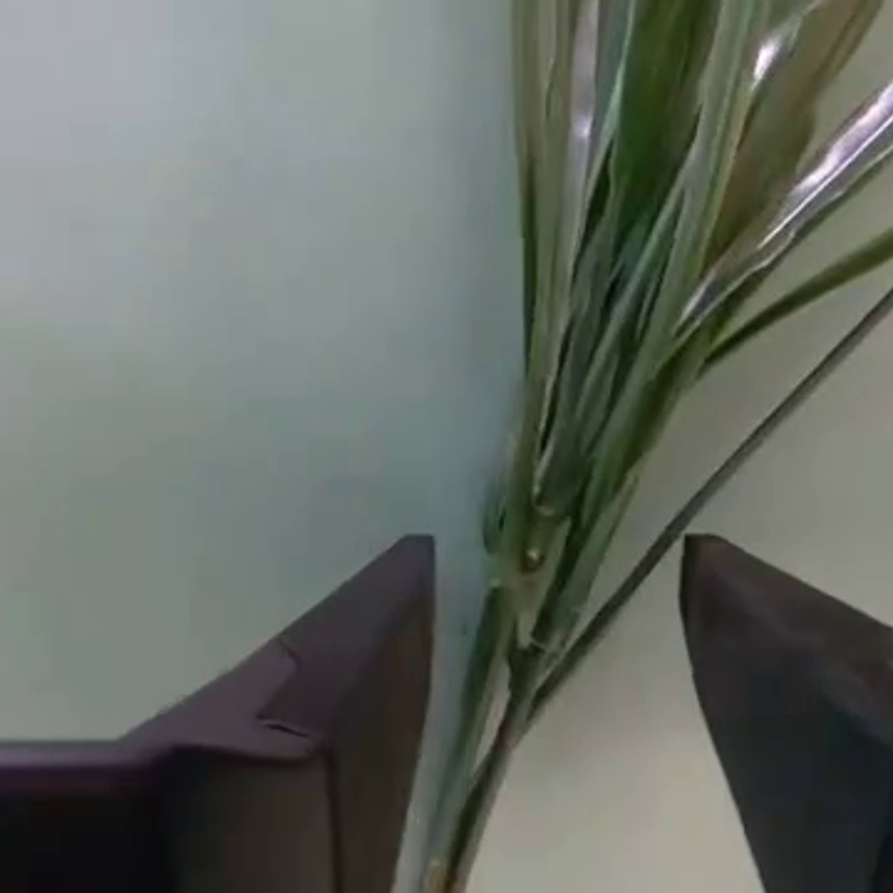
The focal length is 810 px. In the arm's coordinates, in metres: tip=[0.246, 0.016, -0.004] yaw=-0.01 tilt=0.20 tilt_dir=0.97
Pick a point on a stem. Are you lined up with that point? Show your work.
Stem: at (507, 733)
Going straight down, the gripper lands at: (578, 570)
Error right in the image ≈ -0.010 m
Error up in the image ≈ -0.024 m
Image right, in the arm's axes = (cos(yaw), sin(yaw)) = (cos(-0.01), sin(-0.01)) = (1.000, -0.010)
Image up, in the arm's axes = (-sin(yaw), cos(yaw)) = (0.010, 1.000)
Move = error right · image right + error up · image up = -0.010 · (1.000, -0.010) + (-0.024) · (0.010, 1.000) = (-0.010, -0.024) m
New position = tip + move = (0.246, 0.016) + (-0.010, -0.024) = (0.236, -0.008) m
Distance to move = √((-0.010)² + (-0.024)²) = 0.026 m
Lined up (within 0.02 m)? 0.026 ≥ 0.02, so no
